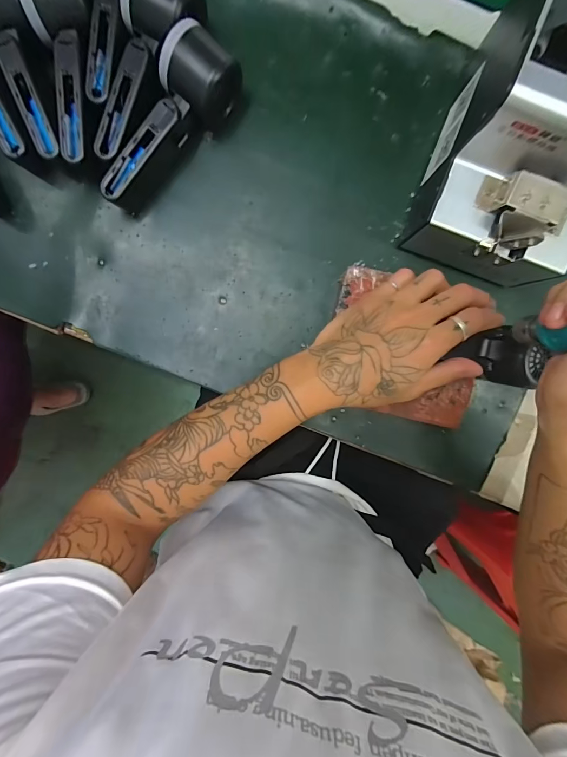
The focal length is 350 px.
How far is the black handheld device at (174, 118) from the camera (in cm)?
33.5
